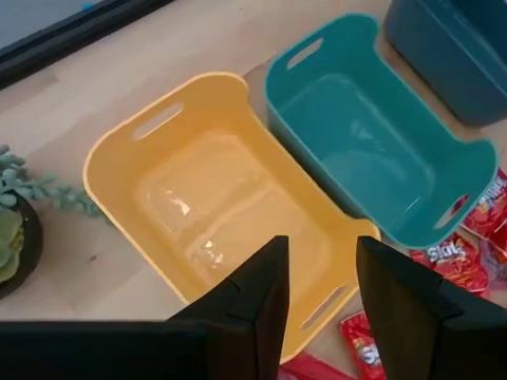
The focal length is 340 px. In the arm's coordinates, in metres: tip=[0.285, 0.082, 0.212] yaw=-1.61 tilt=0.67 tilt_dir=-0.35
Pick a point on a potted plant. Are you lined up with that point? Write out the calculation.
Potted plant: at (0, 232)
Spot straight below the gripper: (253, 279)
Offset right in the picture: about -0.177 m
Offset up in the picture: about 0.025 m
Picture right, in the arm's axes = (cos(yaw), sin(yaw)) = (cos(-1.61), sin(-1.61)) = (-0.039, -0.999)
Picture up, in the arm's axes = (-sin(yaw), cos(yaw)) = (0.999, -0.039)
Move = offset right * picture right + offset up * picture up = -0.177 * (-0.039, -0.999) + 0.025 * (0.999, -0.039) = (0.032, 0.176) m
Goal = tip + move = (0.285, 0.082) + (0.032, 0.176) = (0.317, 0.258) m
Distance to move = sqrt(0.032^2 + 0.176^2) = 0.179 m
Lined up (within 0.02 m)? 0.179 >= 0.02, so no
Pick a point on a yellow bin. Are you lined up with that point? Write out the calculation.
Yellow bin: at (200, 186)
Spot straight below the gripper: (253, 279)
Offset right in the picture: about -0.053 m
Offset up in the picture: about 0.083 m
Picture right, in the arm's axes = (cos(yaw), sin(yaw)) = (cos(-1.61), sin(-1.61)) = (-0.039, -0.999)
Picture up, in the arm's axes = (-sin(yaw), cos(yaw)) = (0.999, -0.039)
Move = offset right * picture right + offset up * picture up = -0.053 * (-0.039, -0.999) + 0.083 * (0.999, -0.039) = (0.085, 0.050) m
Goal = tip + move = (0.285, 0.082) + (0.085, 0.050) = (0.370, 0.132) m
Distance to move = sqrt(0.085^2 + 0.050^2) = 0.099 m
Lined up (within 0.02 m)? 0.099 >= 0.02, so no
